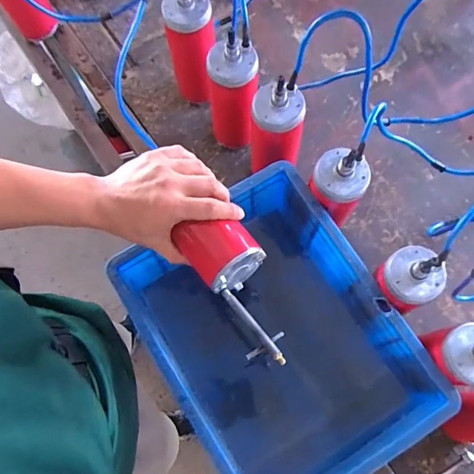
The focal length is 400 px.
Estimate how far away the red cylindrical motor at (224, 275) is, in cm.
47.2
